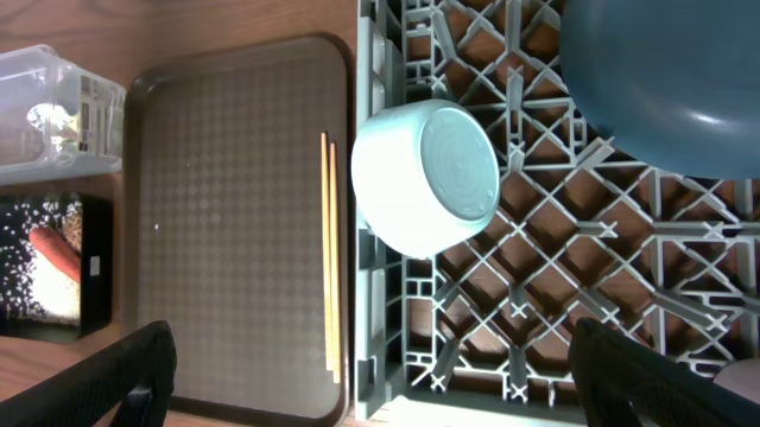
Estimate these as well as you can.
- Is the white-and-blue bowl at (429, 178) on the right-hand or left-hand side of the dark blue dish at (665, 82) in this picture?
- left
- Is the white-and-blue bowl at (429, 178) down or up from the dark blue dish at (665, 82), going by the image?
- down
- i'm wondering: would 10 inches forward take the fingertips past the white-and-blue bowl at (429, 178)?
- yes
